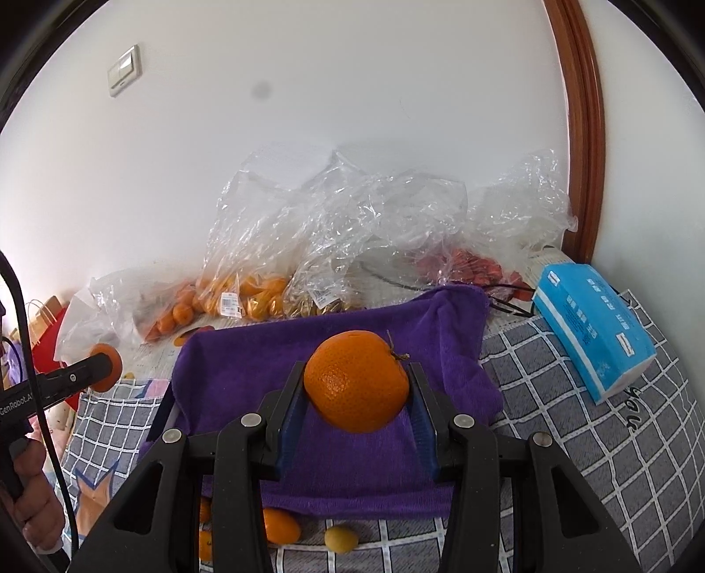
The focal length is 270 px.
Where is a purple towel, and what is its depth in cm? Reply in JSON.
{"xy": [361, 476], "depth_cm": 18.7}
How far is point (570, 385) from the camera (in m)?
0.190
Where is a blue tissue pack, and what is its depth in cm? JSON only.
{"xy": [584, 329], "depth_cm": 19.2}
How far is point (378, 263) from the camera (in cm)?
31.9
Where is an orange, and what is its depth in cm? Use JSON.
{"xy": [356, 382], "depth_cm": 9.2}
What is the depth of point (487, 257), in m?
0.354
